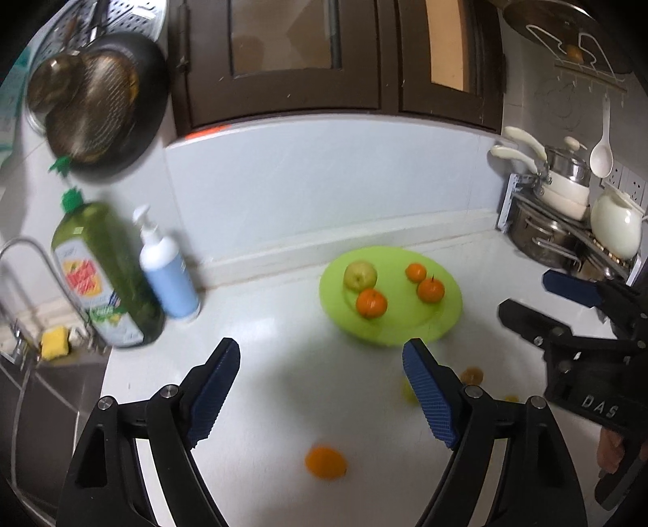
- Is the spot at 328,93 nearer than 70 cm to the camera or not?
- Yes.
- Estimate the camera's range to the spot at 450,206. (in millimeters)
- About 489 mm.
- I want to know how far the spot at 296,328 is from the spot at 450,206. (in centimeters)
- About 42.4 cm.
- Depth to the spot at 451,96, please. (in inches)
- Close to 15.3 in.
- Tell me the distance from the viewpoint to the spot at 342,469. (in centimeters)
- 17.4 cm or so.
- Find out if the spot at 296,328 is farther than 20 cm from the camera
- Yes.
